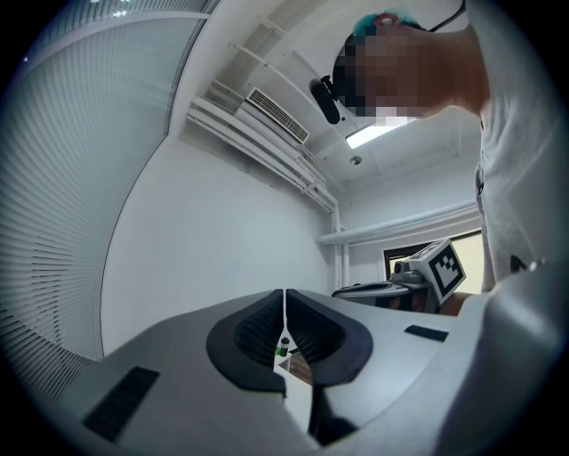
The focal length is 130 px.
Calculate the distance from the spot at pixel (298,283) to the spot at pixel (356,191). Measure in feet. 6.9 ft.
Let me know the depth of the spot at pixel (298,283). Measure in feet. 6.3 ft.
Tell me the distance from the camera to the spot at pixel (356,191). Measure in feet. 8.3 ft.
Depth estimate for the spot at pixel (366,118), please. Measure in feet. 4.7 ft.
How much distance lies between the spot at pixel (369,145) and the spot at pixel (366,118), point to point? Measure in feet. 1.5 ft.
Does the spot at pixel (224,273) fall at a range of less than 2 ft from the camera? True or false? False.
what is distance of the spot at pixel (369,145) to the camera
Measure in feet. 5.8 ft.
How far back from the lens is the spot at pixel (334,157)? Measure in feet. 7.0 ft.
